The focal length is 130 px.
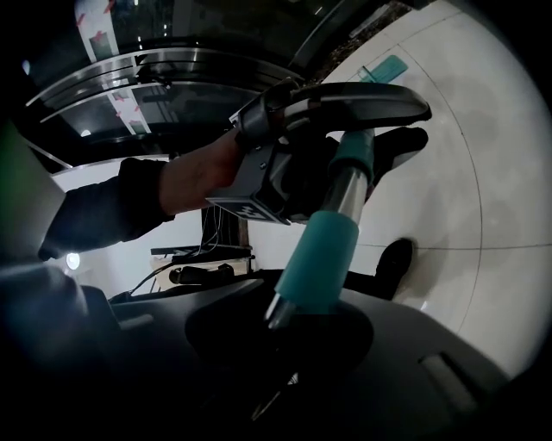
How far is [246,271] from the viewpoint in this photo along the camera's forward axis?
2046 millimetres

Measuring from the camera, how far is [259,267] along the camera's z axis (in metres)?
1.759
